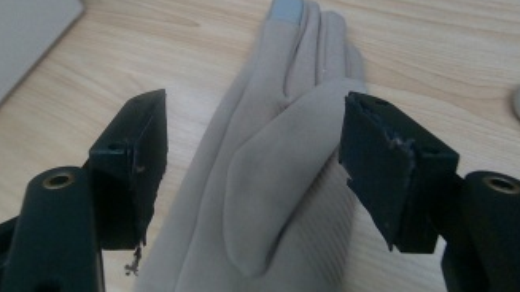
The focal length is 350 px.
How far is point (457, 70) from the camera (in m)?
0.202
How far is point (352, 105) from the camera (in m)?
0.089
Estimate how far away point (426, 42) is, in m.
0.216
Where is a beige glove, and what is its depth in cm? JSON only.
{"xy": [255, 232], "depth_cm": 15.2}
